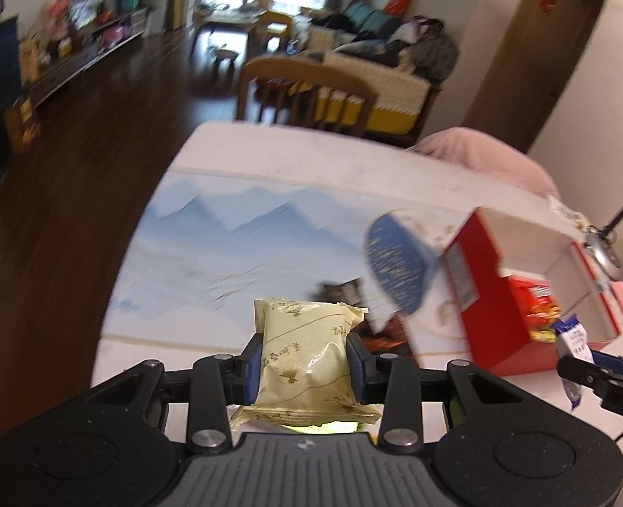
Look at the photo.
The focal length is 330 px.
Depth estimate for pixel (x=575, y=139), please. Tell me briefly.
94.4 cm.
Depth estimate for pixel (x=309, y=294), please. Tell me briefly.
38.9 cm.
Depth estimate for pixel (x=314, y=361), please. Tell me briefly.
13.3 cm.
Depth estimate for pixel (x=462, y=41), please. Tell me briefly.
167.8 cm.
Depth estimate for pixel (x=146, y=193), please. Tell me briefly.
146.7 cm.
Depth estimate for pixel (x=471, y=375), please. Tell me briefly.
8.6 cm.
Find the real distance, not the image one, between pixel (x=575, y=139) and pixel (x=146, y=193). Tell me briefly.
Roughly 196.3 cm.
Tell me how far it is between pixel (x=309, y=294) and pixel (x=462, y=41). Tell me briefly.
It comes to 219.1 cm.
